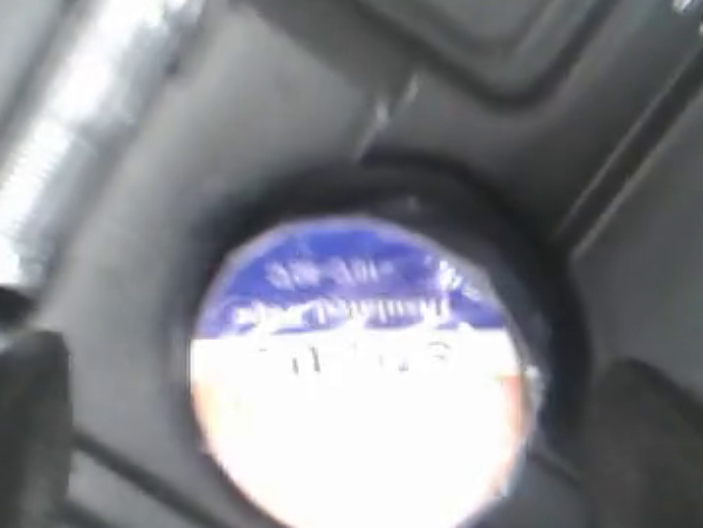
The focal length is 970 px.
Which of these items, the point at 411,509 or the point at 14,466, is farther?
the point at 411,509

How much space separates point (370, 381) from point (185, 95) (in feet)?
0.167

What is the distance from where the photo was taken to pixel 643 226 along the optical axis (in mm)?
147

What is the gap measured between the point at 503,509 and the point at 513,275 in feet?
0.164

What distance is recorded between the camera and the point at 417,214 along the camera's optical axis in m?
0.146

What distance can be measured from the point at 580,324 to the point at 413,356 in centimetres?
2.8

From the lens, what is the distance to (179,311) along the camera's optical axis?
0.500 ft

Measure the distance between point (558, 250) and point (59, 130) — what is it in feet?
0.260

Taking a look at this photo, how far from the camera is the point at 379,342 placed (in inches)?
5.59

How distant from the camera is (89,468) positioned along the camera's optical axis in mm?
158

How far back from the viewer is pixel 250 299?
14.3 centimetres

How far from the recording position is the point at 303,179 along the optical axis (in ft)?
0.481

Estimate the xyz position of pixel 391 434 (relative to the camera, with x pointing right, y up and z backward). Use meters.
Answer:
(0.006, -0.025, -0.147)

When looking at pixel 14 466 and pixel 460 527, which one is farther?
pixel 460 527

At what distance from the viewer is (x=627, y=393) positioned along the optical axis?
0.111 meters

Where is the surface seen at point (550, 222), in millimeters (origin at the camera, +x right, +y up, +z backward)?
(31, 7, -153)

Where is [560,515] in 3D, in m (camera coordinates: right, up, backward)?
(0.036, -0.043, -0.176)

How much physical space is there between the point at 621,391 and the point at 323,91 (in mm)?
61

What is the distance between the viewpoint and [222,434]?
0.150 metres
